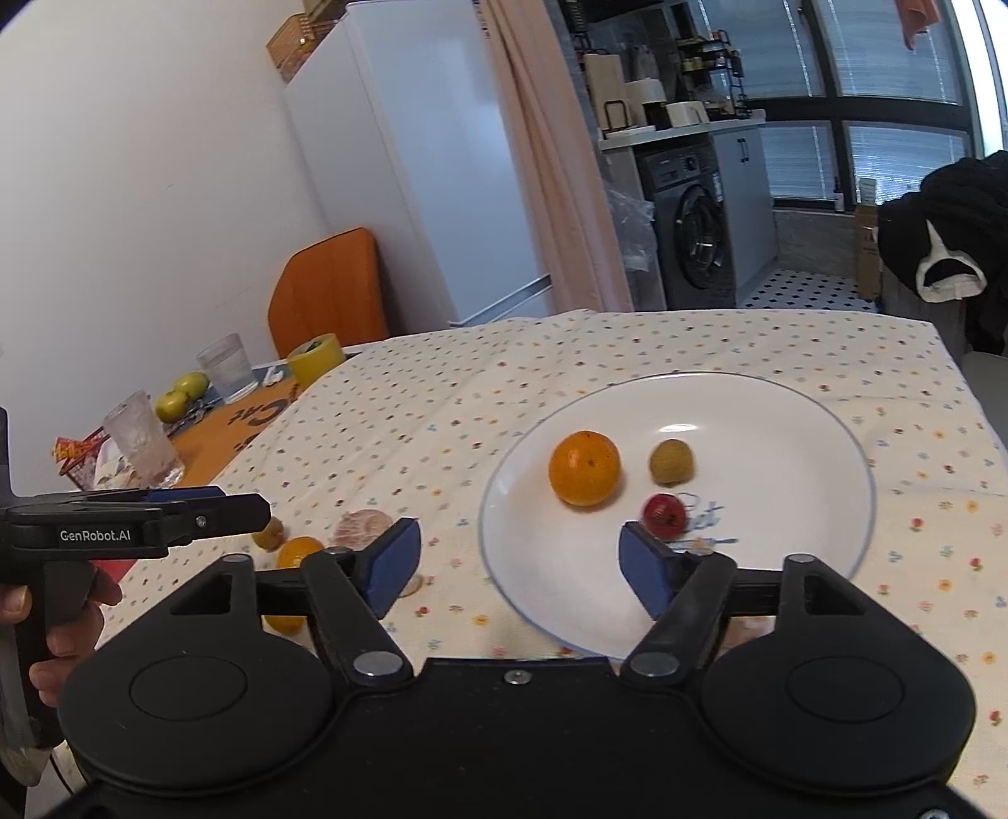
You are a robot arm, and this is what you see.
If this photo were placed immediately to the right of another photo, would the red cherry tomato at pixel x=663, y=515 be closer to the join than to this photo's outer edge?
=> No.
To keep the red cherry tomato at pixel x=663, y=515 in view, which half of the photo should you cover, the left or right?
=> Left.
